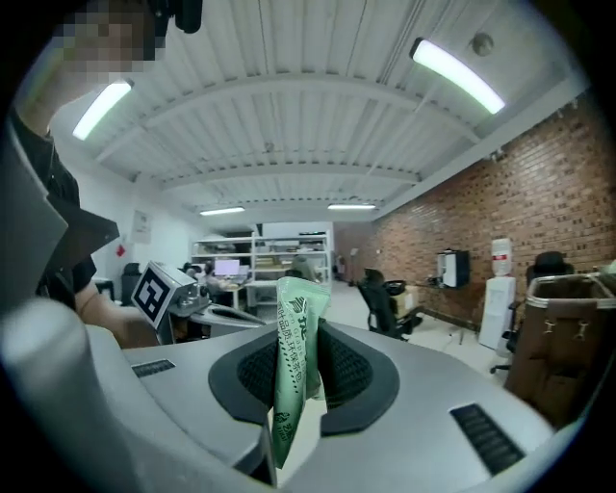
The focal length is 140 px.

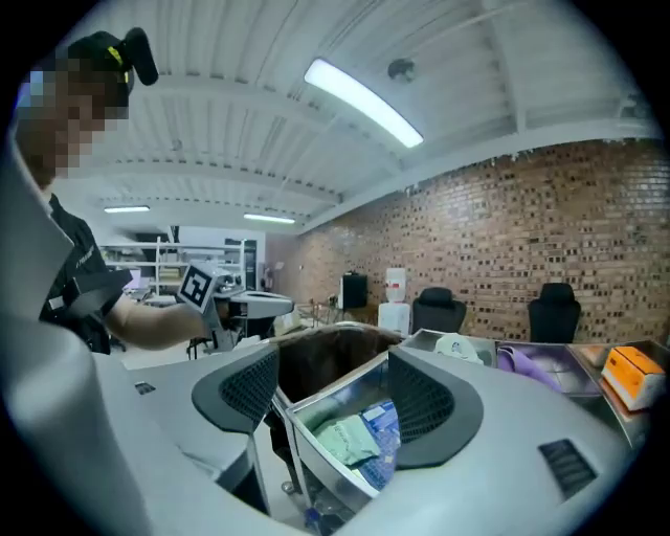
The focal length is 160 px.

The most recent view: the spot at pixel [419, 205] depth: 2.28 m
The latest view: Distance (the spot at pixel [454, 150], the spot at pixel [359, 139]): 1.54 m
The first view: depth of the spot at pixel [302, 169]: 3.66 m
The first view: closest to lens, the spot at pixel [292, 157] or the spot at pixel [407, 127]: the spot at pixel [407, 127]
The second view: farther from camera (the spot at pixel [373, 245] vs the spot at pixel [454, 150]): the spot at pixel [373, 245]
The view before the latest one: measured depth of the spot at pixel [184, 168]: 3.20 m
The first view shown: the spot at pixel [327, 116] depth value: 2.19 m
